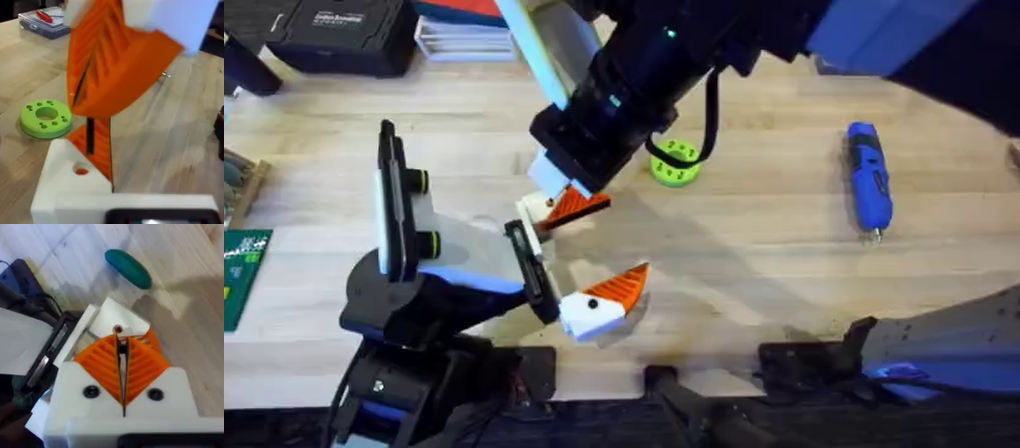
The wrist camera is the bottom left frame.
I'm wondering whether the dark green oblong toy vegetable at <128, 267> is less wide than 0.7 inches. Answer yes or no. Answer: no
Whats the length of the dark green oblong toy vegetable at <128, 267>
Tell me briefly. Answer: Estimated 3.6 inches.
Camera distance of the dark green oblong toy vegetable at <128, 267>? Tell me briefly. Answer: Approximately 14.0 inches.
